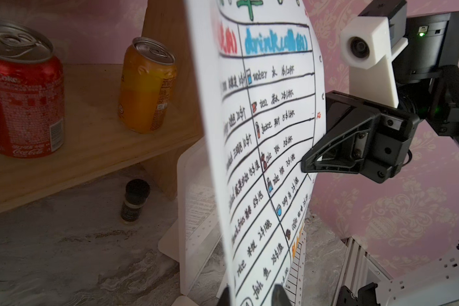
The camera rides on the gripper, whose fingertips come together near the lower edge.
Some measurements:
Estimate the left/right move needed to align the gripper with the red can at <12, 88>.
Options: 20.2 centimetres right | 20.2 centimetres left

20.2 centimetres left

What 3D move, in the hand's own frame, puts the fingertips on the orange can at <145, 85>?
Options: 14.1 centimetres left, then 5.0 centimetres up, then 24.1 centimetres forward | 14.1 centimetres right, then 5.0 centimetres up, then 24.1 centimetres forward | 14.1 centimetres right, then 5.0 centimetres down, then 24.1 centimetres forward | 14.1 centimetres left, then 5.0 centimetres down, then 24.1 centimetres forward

14.1 centimetres left, then 5.0 centimetres up, then 24.1 centimetres forward

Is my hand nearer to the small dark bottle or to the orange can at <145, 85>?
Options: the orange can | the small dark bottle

the orange can

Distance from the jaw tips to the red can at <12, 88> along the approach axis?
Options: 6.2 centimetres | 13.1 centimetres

13.1 centimetres

